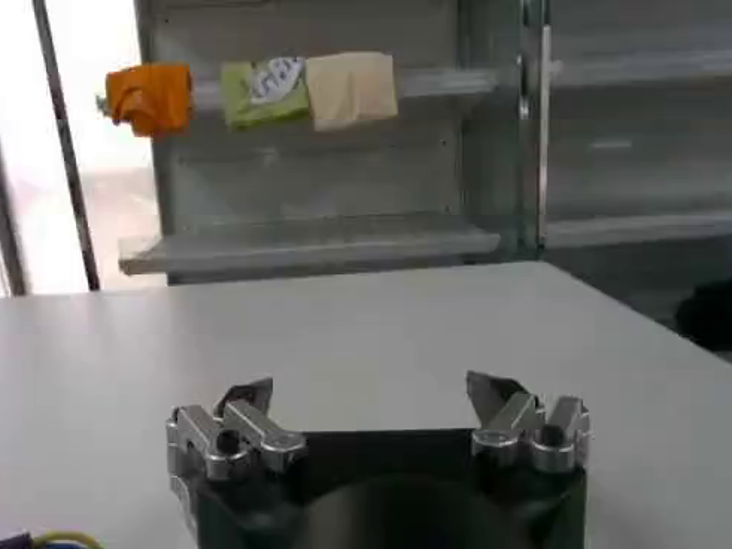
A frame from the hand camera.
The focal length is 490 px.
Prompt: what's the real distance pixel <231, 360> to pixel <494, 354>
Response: 7.8 inches

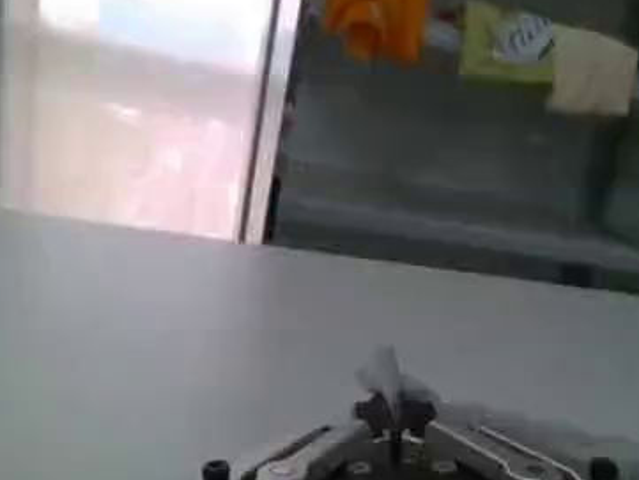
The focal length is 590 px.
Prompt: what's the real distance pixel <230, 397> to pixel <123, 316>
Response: 4.3 inches

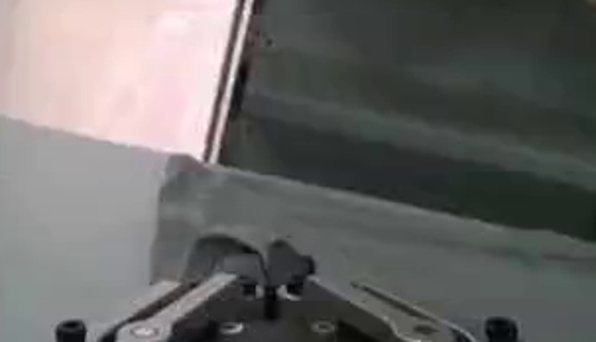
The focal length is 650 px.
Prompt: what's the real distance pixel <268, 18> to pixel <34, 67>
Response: 26.6 inches

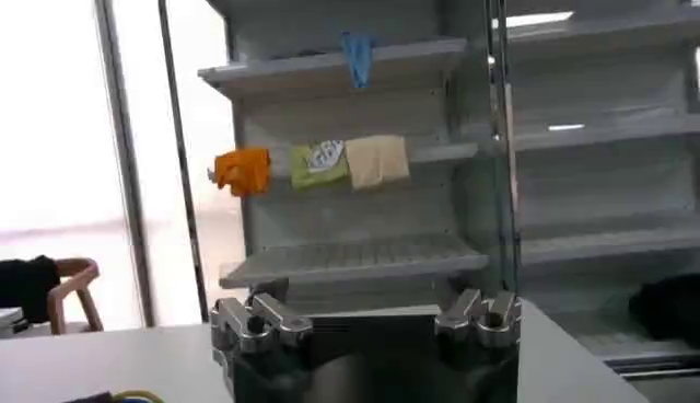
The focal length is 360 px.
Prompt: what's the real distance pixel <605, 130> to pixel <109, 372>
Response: 55.2 inches

